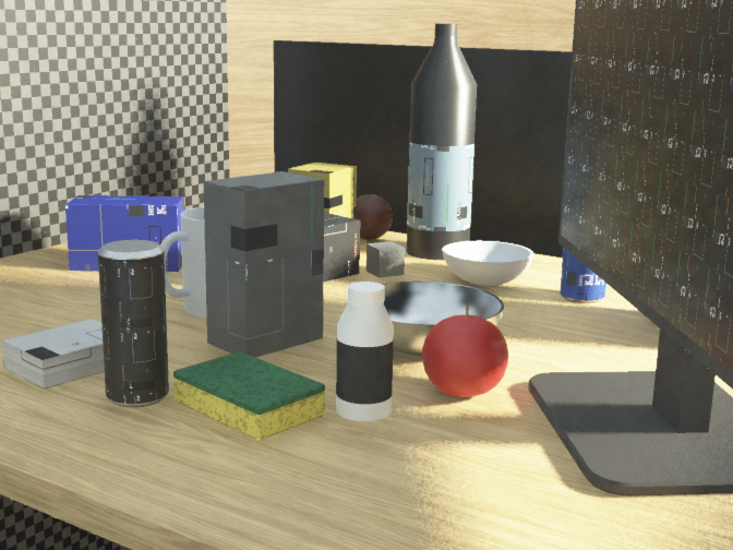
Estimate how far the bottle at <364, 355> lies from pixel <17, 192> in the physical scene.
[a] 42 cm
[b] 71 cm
[b] 71 cm
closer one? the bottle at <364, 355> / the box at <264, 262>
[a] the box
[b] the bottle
[b] the bottle
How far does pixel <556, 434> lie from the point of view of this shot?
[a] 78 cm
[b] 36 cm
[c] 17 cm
[a] 78 cm
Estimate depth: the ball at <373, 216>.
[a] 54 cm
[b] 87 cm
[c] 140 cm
[c] 140 cm
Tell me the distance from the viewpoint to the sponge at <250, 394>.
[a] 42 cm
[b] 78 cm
[b] 78 cm
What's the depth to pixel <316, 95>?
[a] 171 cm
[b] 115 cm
[a] 171 cm
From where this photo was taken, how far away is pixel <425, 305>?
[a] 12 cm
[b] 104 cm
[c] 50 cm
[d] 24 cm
[b] 104 cm
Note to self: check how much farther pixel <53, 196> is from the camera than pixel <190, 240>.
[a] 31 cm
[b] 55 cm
[a] 31 cm
